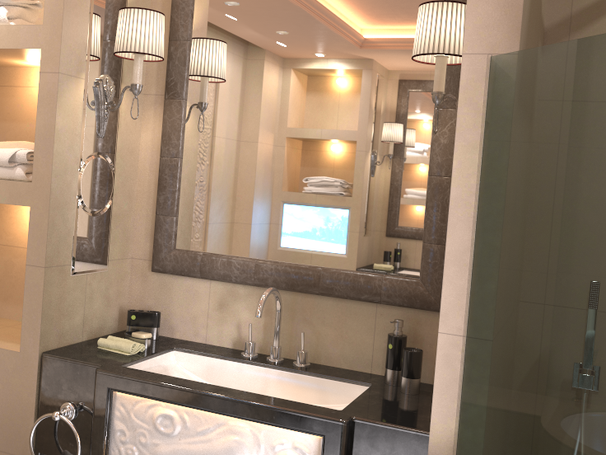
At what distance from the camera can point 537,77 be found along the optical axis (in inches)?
152

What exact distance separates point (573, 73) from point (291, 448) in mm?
2733

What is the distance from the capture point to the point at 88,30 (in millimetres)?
2463

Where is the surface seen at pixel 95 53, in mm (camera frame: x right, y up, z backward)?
(-723, 603, -2501)

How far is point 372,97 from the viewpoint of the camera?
2.47 metres

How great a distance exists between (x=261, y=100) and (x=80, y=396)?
1.18m

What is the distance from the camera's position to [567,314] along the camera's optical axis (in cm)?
358

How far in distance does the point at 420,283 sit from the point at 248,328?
26.3 inches

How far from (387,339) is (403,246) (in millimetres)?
322

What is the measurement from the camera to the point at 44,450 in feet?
7.88

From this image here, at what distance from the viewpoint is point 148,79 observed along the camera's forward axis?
280cm

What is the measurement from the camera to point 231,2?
264 centimetres

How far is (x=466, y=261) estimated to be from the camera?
5.44 feet

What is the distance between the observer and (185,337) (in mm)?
2770

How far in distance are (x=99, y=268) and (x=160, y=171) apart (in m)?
0.43

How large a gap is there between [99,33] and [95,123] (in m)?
0.31

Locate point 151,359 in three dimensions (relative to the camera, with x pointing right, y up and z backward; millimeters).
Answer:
(-519, -451, -2497)

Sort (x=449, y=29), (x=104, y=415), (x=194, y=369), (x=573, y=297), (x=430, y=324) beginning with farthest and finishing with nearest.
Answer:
(x=573, y=297) → (x=194, y=369) → (x=430, y=324) → (x=104, y=415) → (x=449, y=29)

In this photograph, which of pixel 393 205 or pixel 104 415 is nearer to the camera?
pixel 104 415

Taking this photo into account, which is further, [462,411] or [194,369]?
[462,411]

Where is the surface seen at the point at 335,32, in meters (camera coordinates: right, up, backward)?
(0.11, 0.67, -2.51)

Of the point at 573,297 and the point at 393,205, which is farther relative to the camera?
the point at 573,297

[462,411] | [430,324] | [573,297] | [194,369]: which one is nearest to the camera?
[430,324]
